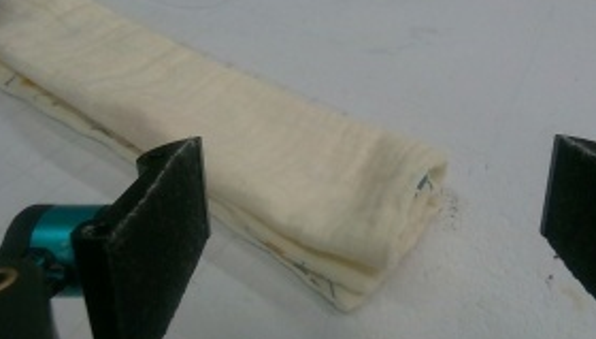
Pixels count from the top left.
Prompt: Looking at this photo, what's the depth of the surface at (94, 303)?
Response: 6.6 cm

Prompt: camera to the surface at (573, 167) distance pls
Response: 8.7 cm

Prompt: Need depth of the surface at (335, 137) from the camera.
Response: 20.6 cm

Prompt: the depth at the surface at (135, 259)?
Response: 7.1 cm

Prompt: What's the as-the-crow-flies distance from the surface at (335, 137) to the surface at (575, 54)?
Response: 20.3 cm

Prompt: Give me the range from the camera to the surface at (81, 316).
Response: 16.6 cm

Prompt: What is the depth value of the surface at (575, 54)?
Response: 29.6 cm

